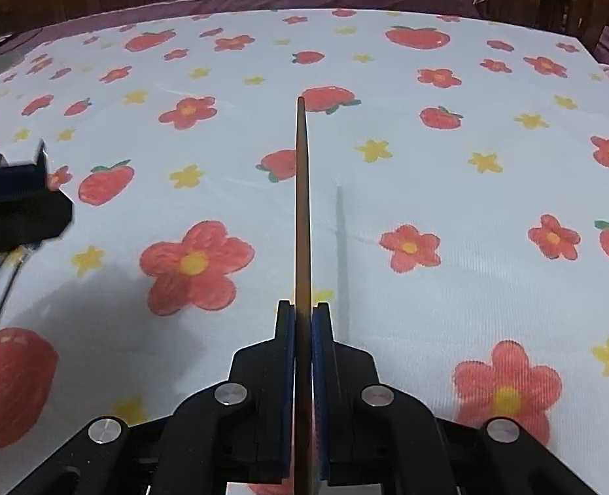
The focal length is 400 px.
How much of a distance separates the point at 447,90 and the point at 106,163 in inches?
12.27

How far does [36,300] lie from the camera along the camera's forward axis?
0.710ft

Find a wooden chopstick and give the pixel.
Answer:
(302, 207)

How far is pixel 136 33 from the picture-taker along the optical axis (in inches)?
21.80

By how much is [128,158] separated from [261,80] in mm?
154

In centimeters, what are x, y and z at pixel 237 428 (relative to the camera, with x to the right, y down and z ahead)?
(-1.3, 3.7, 7.6)

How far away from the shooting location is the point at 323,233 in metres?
0.235

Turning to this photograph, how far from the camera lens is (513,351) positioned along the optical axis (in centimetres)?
17.4

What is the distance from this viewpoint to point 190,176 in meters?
0.282

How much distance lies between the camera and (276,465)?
2.67 inches

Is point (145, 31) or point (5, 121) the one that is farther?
point (145, 31)

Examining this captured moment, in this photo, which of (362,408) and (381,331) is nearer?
(362,408)

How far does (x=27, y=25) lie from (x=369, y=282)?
2003 millimetres

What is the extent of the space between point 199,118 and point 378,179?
17.4 cm

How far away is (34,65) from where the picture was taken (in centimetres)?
55.0

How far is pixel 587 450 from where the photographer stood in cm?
13.4

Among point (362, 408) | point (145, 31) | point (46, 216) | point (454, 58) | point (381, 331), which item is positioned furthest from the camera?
point (145, 31)

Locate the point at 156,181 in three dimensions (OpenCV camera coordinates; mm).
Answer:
(-110, -48, 282)
